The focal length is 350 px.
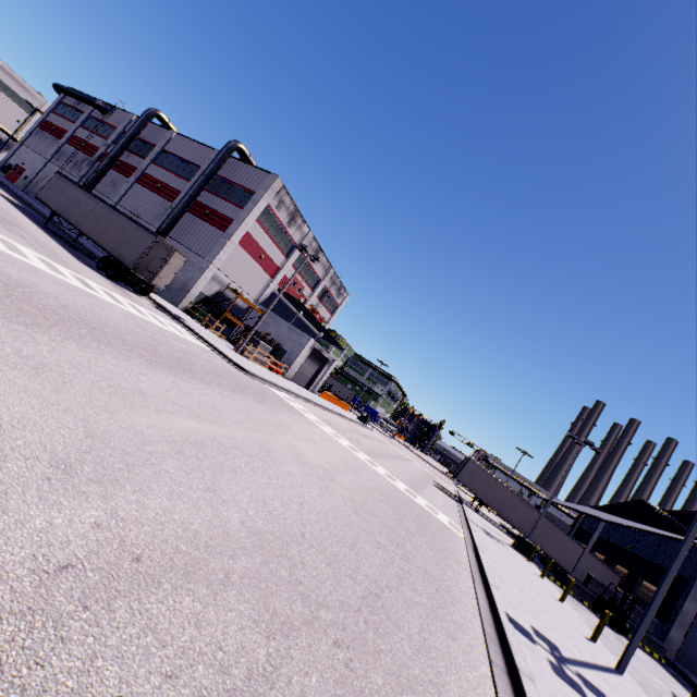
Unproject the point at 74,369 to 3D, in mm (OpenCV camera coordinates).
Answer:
(-5247, 407, 6676)

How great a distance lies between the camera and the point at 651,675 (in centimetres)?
1502

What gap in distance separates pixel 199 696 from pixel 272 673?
842 millimetres

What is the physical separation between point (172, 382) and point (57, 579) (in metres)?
7.68

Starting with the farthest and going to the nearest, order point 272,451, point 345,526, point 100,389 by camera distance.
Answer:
point 272,451 → point 345,526 → point 100,389

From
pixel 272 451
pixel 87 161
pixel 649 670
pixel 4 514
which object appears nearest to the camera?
pixel 4 514

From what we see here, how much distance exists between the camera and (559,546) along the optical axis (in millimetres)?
32188

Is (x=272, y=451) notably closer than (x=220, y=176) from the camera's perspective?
Yes

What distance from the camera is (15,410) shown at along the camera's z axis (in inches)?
176

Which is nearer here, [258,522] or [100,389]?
[258,522]

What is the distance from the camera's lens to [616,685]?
952 cm

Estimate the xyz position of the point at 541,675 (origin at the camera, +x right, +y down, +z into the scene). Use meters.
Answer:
(3.75, 6.35, 6.77)

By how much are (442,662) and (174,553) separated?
4.57 metres

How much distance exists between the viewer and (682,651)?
73.7 feet

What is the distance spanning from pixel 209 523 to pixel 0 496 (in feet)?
7.80

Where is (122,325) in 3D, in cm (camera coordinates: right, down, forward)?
(-818, -85, 1261)

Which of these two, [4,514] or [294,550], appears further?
[294,550]

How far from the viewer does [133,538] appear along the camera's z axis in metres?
3.77

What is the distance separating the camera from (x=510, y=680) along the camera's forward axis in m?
6.22

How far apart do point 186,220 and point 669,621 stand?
160 feet

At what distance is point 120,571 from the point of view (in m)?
3.30

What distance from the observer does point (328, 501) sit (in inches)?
360

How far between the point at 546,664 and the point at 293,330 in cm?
3123
